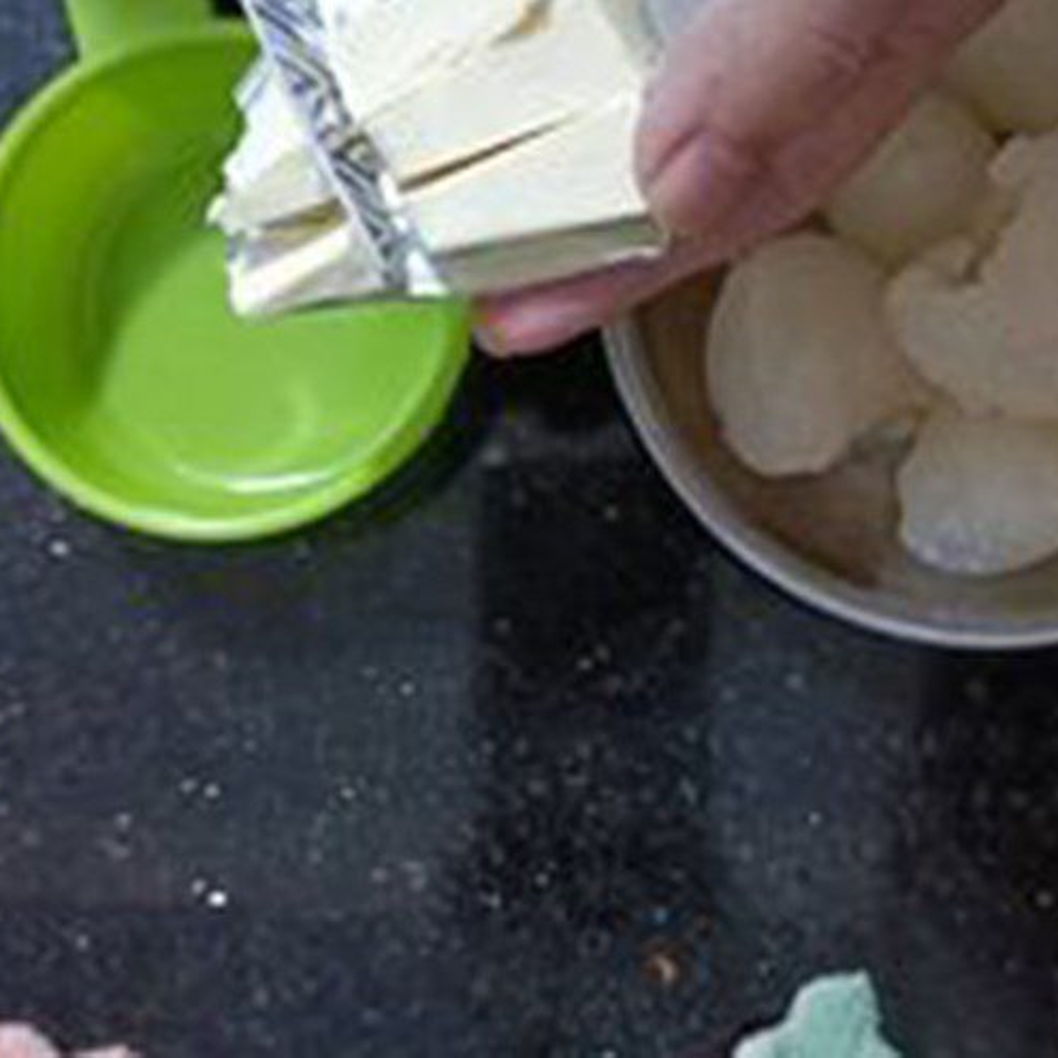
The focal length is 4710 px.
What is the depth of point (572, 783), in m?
0.675
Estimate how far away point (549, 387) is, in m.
0.693
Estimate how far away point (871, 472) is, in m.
0.676
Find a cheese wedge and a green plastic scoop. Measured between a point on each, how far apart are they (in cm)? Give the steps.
Cheese wedge: at (444, 114), depth ≈ 60.7 cm
Green plastic scoop: at (137, 233), depth ≈ 70.8 cm
Offset across the image ≈ 5.2 cm
Depth offset = 70.8 - 60.7 = 10.1 cm
Straight-line distance = √(offset across the image² + depth offset²) = √(5.2² + 10.1²) = 11.4 cm
